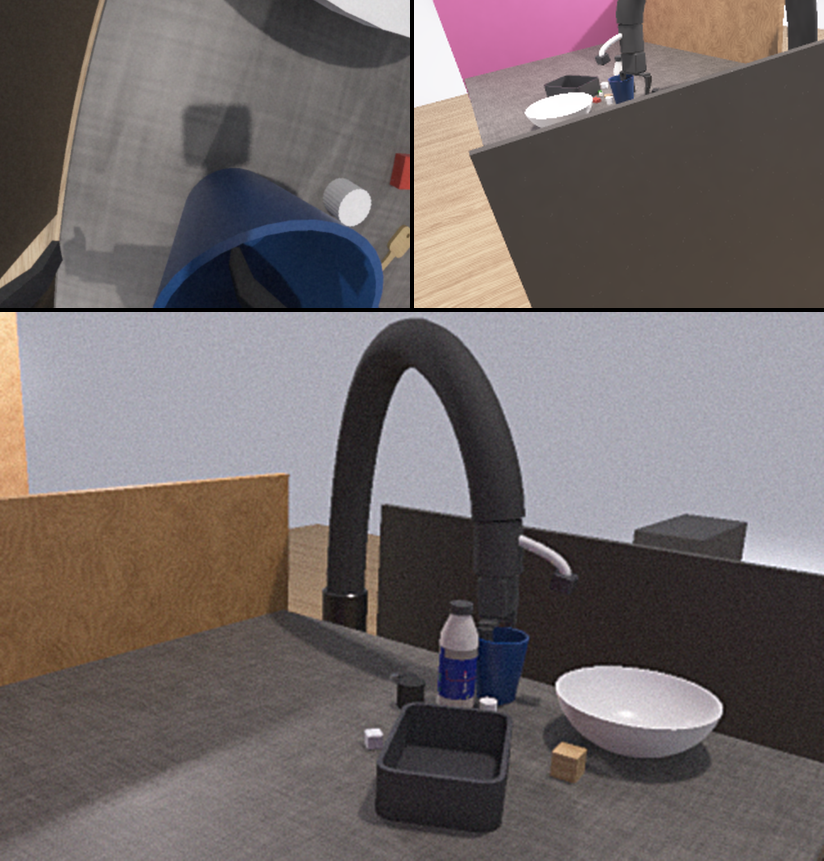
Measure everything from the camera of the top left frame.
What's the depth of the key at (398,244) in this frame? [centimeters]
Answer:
18.4 centimeters.
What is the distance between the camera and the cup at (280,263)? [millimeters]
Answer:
146 millimeters.
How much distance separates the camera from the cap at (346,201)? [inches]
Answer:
6.0 inches.
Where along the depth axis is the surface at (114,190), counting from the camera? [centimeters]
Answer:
16.0 centimeters.
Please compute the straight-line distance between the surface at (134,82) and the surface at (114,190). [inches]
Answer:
2.4 inches.
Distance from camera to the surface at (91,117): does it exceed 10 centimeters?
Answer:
Yes.
